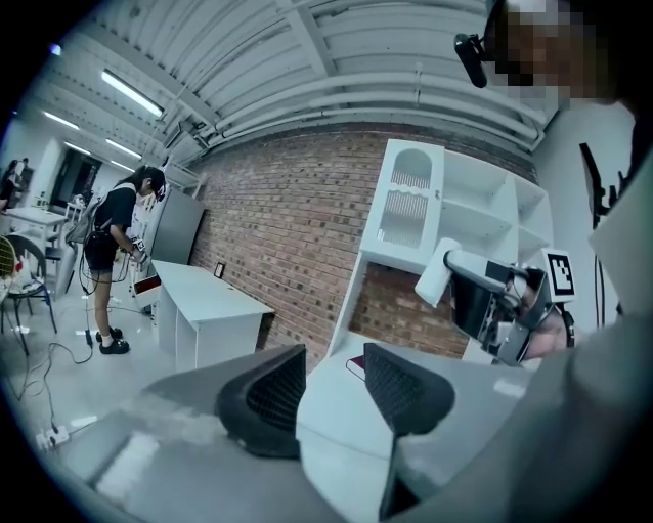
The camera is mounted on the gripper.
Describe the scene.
A fisheye view shows a room with a brick wall, white furniture and a pale ceiling with exposed beams and pipes. On the left, a person in dark clothes and a cap stands by a white desk, holding a device. Dark gripper fingers are in the foreground, and on the right a hand holds another device with a black-and-white marker on it.
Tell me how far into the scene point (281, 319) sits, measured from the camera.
Approx. 1.063 m
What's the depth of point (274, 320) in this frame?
Approx. 1.083 m
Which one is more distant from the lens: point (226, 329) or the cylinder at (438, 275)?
Point (226, 329)
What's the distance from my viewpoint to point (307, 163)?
Approx. 1.209 m
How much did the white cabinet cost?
The photo doesn't show what the cabinet cost.
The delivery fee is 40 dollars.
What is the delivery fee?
The delivery fee is 40 dollars.
